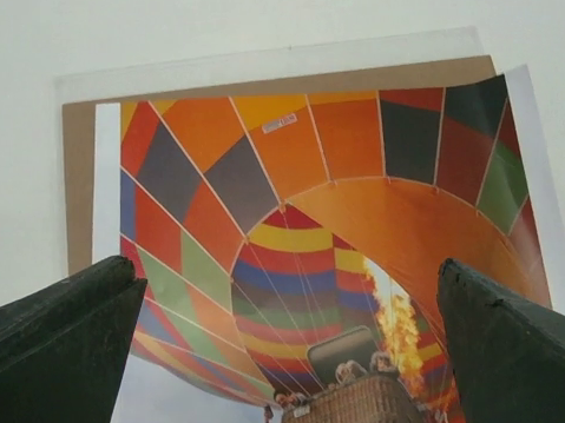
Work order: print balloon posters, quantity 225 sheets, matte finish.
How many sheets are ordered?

The work order calls for 225 sheets.

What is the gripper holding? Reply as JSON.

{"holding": null}

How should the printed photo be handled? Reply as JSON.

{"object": "printed photo", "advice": "Grip it lightly by an edge and avoid creasing it"}

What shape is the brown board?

Flat and rectangular

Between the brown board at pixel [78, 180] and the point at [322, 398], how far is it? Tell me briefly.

They're about 20.6 cm apart.

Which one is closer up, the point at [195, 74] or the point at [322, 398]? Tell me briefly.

That's the point at [322, 398].

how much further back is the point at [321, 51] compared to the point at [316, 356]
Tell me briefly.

6.1 cm more distance.

